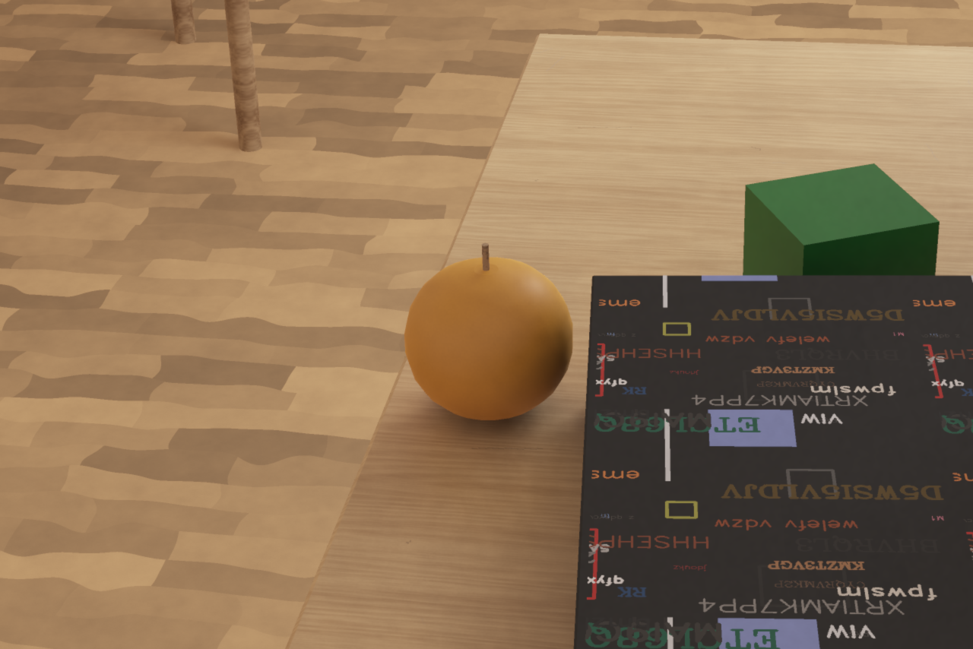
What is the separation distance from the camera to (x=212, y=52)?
9.152 ft

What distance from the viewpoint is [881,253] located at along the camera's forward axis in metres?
0.78

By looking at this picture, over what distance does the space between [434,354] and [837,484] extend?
0.17 meters

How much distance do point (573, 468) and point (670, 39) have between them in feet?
1.36

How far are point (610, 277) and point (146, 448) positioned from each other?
1235mm

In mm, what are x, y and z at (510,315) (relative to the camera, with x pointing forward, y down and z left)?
(741, -3, -9)

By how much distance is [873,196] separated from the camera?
802 mm

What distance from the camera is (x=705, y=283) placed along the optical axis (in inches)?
29.43

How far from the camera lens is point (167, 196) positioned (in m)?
2.40

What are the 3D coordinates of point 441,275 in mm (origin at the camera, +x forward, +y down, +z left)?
(761, -18, 17)

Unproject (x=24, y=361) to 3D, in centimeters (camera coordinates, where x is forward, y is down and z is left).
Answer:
(207.9, 3.7, 46.2)

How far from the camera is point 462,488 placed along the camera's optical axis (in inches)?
28.94

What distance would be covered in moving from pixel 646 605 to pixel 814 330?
6.57 inches

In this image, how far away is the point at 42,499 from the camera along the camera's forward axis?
1861mm

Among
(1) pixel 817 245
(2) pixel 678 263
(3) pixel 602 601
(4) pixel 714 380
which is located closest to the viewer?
(3) pixel 602 601

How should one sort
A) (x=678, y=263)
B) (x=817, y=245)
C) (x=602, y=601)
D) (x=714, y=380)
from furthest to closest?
(x=678, y=263) > (x=817, y=245) > (x=714, y=380) > (x=602, y=601)

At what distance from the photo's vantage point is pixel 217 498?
185.2 cm

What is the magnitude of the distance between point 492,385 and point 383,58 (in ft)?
6.70

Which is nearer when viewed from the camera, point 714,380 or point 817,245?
point 714,380

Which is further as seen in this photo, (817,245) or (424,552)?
(817,245)

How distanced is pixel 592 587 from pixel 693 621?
32mm

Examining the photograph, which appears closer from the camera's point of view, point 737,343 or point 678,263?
point 737,343

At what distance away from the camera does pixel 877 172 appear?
82.0 cm
